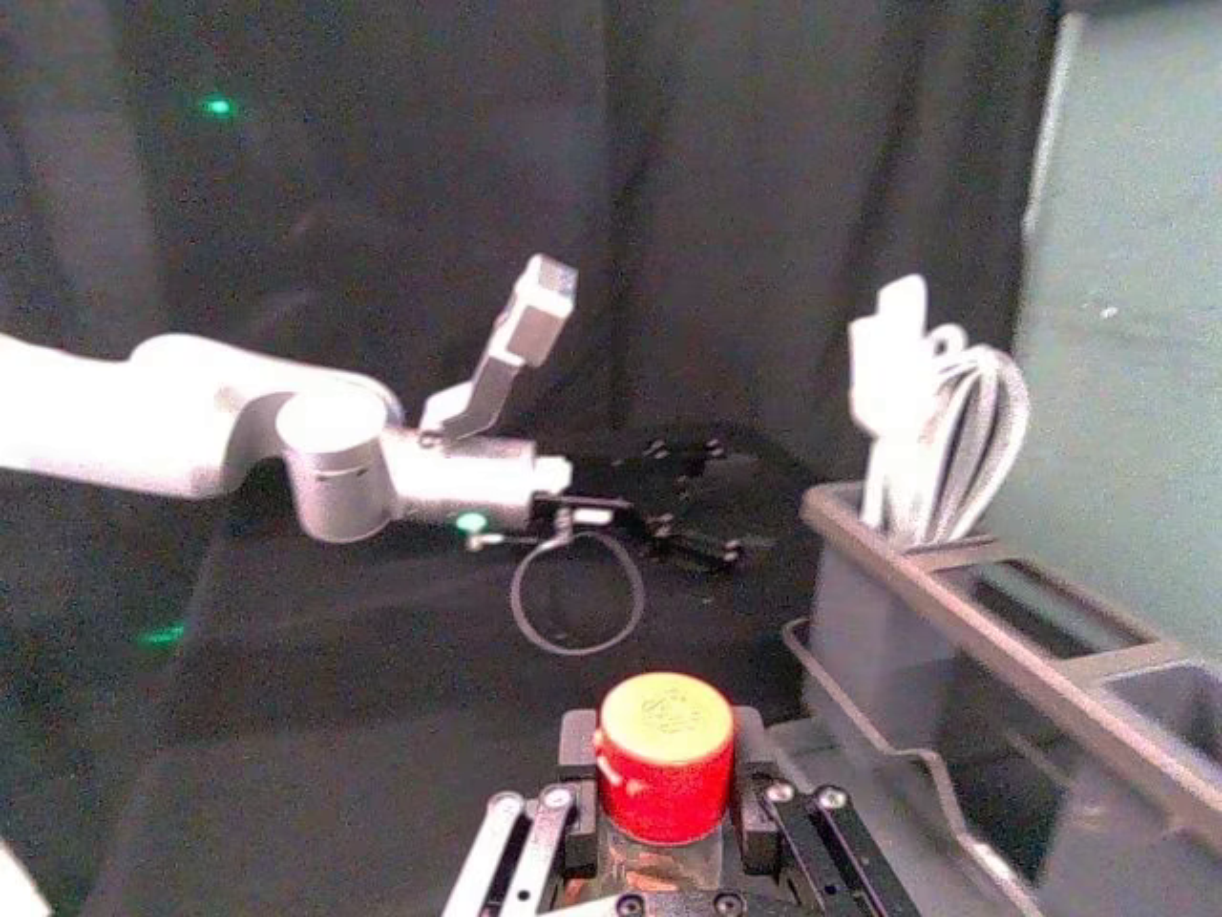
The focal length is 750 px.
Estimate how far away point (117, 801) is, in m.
0.928
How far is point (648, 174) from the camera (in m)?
0.824
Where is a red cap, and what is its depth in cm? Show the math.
Position in the image: (663, 740)
Endpoints: (663, 673), (663, 843)
Span in pixels = 843 - 673 = 170 px
Physical span ≈ 3.4 cm
Depth = focal length × physical span / span in pixels = 750 × 3.4 / 170 = 15.0 cm
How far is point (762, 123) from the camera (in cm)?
83.0
